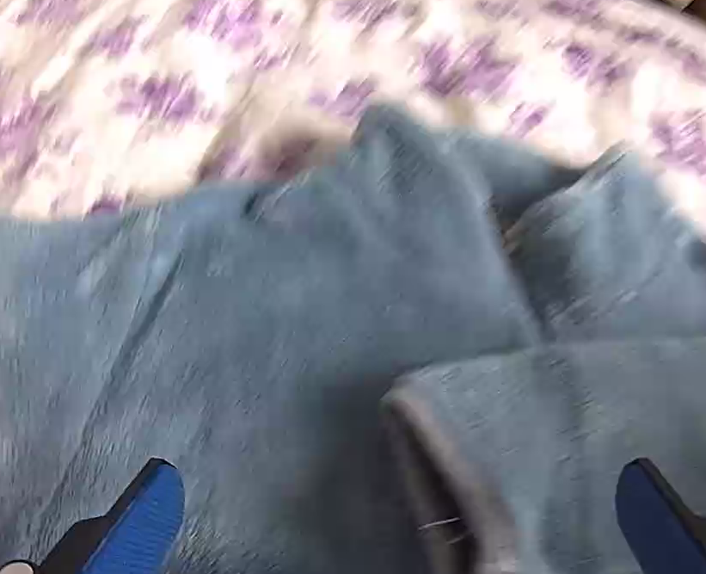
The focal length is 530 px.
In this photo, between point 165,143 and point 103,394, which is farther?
point 165,143

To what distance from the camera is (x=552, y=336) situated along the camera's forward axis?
17.6 cm

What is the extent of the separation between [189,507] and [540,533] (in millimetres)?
89

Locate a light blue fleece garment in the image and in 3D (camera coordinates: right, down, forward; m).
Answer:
[60,339], at (-0.087, 0.014, 0.140)

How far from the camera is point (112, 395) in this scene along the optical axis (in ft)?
0.450

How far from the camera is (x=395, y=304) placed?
17.1 cm

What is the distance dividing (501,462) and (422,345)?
0.160 feet

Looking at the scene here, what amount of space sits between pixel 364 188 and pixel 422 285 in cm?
4.2

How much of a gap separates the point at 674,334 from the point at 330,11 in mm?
287

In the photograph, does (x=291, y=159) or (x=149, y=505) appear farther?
(x=291, y=159)

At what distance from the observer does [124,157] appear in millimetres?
222

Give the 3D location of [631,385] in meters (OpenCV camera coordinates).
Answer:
(0.084, 0.029, 0.143)

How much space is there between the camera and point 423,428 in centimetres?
12.9

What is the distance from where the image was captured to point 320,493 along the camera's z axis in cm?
12.9

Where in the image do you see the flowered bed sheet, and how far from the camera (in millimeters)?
(147,79), 259 millimeters

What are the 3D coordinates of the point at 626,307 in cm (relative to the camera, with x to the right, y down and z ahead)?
(10.3, 0.7, 18.1)

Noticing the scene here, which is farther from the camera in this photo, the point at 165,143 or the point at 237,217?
the point at 165,143

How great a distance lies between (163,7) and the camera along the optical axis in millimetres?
303

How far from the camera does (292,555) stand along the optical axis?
116 millimetres
